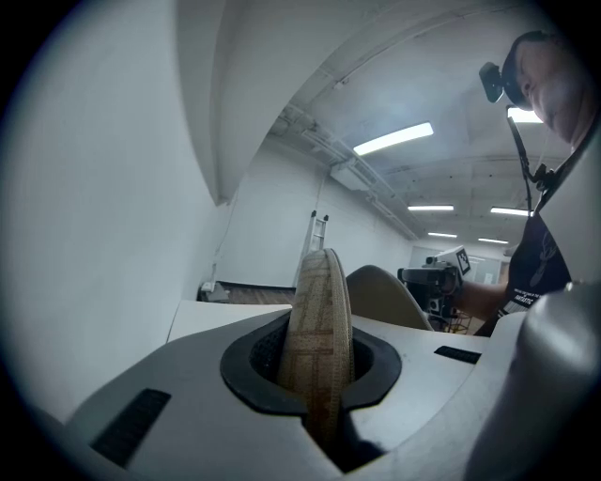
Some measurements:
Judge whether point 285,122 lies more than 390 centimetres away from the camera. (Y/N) N
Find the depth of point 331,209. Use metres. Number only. 3.762
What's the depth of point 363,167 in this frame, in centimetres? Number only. 293.0
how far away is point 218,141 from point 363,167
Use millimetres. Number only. 3227
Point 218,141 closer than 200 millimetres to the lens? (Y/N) N
